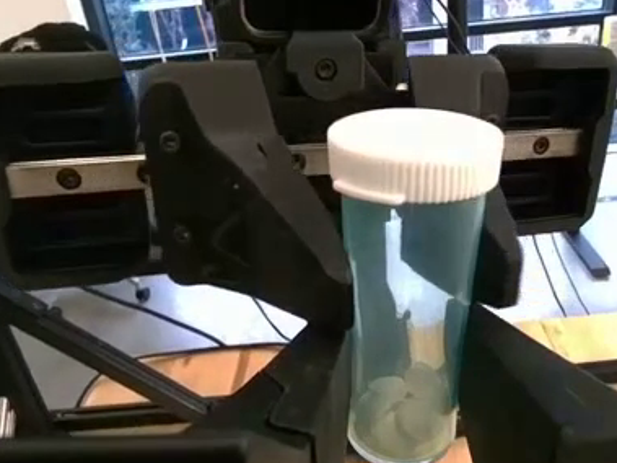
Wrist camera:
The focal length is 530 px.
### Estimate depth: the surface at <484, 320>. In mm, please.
It's roughly 92 millimeters from the lens.

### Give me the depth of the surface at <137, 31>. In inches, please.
Roughly 133 inches from the viewpoint.

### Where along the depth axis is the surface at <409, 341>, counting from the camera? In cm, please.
Maybe 9 centimeters.

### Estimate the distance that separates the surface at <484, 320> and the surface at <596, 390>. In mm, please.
Straight line: 28 millimeters.

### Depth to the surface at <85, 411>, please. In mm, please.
633 millimeters or so.

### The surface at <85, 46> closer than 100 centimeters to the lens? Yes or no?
no

